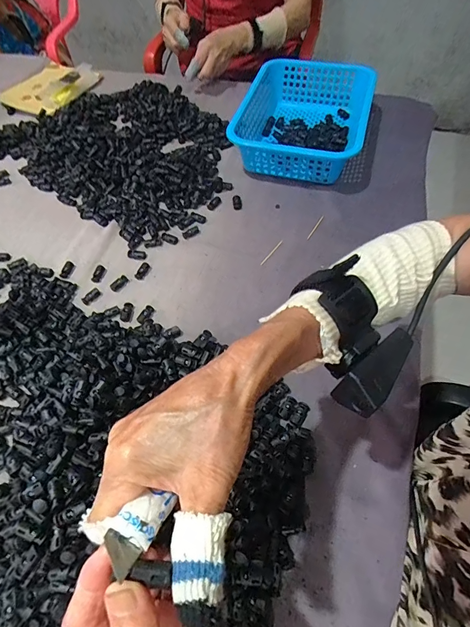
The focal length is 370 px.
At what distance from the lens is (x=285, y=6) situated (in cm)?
89.5

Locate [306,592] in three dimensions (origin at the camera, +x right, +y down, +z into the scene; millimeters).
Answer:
(66, 257, 344)

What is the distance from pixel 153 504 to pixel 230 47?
0.88 m

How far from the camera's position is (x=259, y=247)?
587mm

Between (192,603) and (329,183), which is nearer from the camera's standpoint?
(192,603)

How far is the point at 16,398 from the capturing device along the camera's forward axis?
45.3 centimetres

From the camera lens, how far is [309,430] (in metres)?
0.42

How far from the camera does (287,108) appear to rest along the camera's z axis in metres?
0.79

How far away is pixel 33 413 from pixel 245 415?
1.060 ft

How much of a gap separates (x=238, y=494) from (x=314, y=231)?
40.7cm

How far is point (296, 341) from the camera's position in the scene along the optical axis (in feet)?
0.75

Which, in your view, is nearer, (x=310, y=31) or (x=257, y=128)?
(x=257, y=128)

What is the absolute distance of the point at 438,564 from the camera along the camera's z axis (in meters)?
0.31

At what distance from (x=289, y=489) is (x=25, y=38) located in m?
1.38

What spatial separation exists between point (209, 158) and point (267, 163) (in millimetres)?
126

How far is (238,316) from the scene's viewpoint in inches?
20.27

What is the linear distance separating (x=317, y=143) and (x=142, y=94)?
0.41 m

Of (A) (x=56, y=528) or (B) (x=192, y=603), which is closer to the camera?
(B) (x=192, y=603)

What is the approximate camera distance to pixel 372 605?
33.4 cm

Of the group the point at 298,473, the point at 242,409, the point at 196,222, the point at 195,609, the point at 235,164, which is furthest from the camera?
the point at 235,164

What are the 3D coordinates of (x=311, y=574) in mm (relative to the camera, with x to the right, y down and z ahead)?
(72, 246, 351)

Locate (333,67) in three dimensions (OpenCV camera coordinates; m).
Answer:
(0.191, -0.474, 0.721)

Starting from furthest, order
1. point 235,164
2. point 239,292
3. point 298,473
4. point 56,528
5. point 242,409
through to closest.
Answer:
point 235,164 > point 239,292 > point 298,473 > point 56,528 > point 242,409
